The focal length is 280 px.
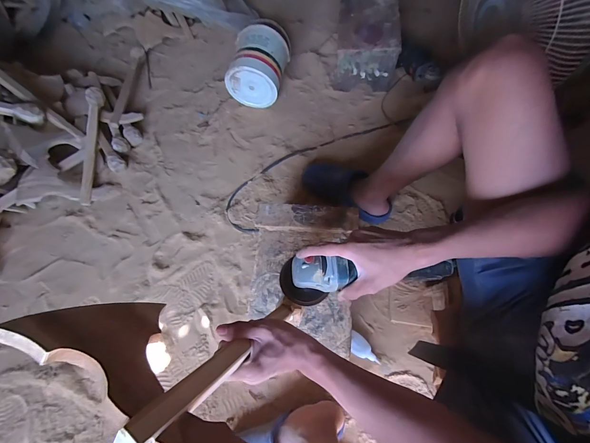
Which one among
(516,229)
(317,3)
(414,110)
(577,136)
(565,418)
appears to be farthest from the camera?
(317,3)

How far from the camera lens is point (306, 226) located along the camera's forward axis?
2.108ft

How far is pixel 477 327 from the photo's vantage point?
426 mm

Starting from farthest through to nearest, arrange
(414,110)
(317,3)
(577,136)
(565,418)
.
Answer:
(317,3), (414,110), (577,136), (565,418)

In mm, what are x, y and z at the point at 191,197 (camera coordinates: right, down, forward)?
(-322, -73, 882)

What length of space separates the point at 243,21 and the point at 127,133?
0.594 metres

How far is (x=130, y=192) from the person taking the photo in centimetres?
89.5

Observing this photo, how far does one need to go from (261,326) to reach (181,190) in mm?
642

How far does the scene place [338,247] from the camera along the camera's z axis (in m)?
0.416

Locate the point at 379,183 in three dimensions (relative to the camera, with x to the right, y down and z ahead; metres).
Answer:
(0.199, -0.089, 0.670)

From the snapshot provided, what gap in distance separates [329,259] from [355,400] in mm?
183

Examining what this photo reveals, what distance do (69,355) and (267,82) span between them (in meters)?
0.867

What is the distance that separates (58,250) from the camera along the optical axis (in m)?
0.828

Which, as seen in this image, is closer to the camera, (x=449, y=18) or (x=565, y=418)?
(x=565, y=418)

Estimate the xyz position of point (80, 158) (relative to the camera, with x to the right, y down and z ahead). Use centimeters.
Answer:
(-66.7, -19.6, 88.5)

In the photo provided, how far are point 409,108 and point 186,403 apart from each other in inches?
41.00

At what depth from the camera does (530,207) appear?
36.2 centimetres

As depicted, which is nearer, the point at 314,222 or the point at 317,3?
the point at 314,222

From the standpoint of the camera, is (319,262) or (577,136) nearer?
(319,262)

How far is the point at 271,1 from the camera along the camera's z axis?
122.1 cm

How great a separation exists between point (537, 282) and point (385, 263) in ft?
0.665

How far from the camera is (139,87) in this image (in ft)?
3.367

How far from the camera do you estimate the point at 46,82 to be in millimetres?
903
